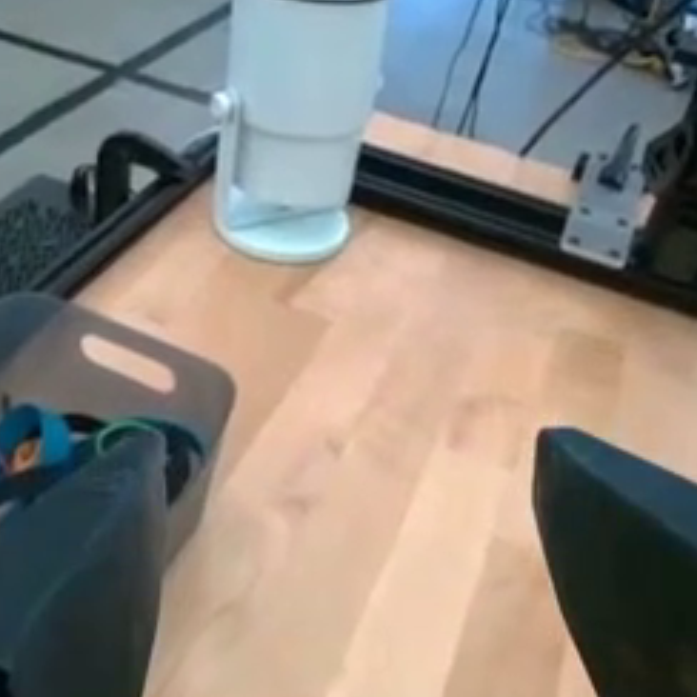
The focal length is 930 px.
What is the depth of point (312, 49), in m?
0.580
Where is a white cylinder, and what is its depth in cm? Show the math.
Pixel: (304, 55)
Endpoints: (230, 74), (374, 90)
Apparent size = √((374 - 230)² + (90 - 74)²) = 145 px
Real size ≈ 9.7 cm
Distance = focal length × real size / apparent size = 930 × 9.7 / 145 = 62.2 cm
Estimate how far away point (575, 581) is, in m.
0.095
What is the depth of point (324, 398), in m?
0.565
